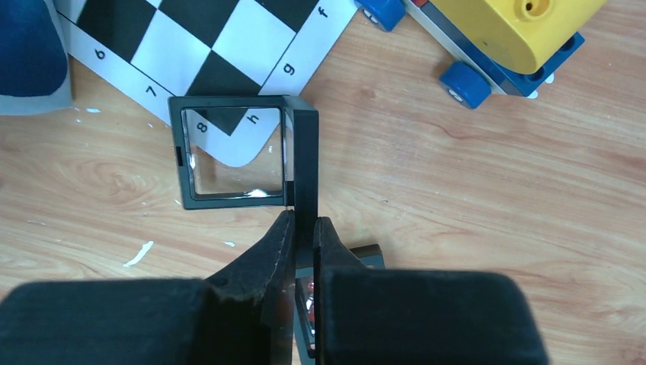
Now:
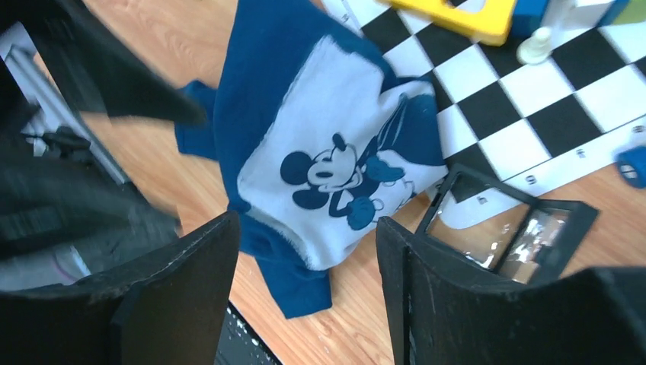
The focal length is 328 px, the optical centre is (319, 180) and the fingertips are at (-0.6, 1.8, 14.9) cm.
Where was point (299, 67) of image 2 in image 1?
out of view
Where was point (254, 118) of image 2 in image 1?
out of view
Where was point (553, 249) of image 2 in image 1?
[294, 182]
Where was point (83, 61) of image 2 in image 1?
out of view
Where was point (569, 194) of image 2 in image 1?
[333, 66]
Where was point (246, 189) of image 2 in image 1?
out of view
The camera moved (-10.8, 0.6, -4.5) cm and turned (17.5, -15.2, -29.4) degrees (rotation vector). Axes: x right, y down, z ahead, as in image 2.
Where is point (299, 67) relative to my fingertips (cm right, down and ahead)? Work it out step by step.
Match in image 1: out of view, so can't triangulate
Estimated depth ≈ 25.5 cm
Right of the camera = (x - centre x) × depth / focal length = (299 - 319) × 25.5 / 328 = -1.6 cm
Down from the camera = (y - centre y) × depth / focal length = (67 - 180) × 25.5 / 328 = -8.8 cm
From the fingertips = (right, down, depth) - fingertips = (-1.6, -8.8, 25.5) - (-0.6, 1.8, 14.9) = (-1.0, -10.6, 10.6) cm
If I closed now, would that point be between the fingertips? no
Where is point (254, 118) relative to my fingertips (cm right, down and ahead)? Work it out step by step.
Match in image 1: out of view, so can't triangulate
Estimated depth ≈ 26.5 cm
Right of the camera = (x - centre x) × depth / focal length = (254 - 319) × 26.5 / 328 = -5.3 cm
Down from the camera = (y - centre y) × depth / focal length = (118 - 180) × 26.5 / 328 = -5.0 cm
From the fingertips = (right, down, depth) - fingertips = (-5.3, -5.0, 26.5) - (-0.6, 1.8, 14.9) = (-4.7, -6.8, 11.6) cm
If I closed now, would that point be between the fingertips? no
